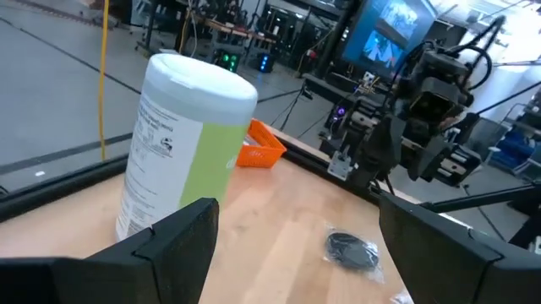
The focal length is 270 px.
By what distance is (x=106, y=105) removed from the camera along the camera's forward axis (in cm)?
243.6

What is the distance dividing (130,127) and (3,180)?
0.983 metres

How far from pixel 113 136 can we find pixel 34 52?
176.1cm

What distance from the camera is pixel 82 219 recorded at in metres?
0.323

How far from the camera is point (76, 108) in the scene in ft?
7.222

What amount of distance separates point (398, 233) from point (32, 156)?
205.5 cm

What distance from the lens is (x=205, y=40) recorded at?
456.1 cm

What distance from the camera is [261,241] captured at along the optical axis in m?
0.404

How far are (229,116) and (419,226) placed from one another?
0.189m

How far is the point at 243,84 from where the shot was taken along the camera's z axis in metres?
0.277

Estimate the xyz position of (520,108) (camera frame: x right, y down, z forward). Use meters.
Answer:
(4.166, -0.779, 4.559)

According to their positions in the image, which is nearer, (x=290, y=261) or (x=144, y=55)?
(x=290, y=261)

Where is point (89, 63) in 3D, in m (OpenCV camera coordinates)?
(-2.124, -1.054, 3.135)

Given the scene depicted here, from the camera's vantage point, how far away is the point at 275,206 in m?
0.499

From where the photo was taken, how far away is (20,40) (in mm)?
2985

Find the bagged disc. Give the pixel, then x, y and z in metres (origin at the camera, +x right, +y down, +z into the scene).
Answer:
(353, 252), at (0.137, 0.164, 0.460)

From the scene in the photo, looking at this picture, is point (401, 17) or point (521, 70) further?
point (521, 70)

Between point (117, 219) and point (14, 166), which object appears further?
point (14, 166)
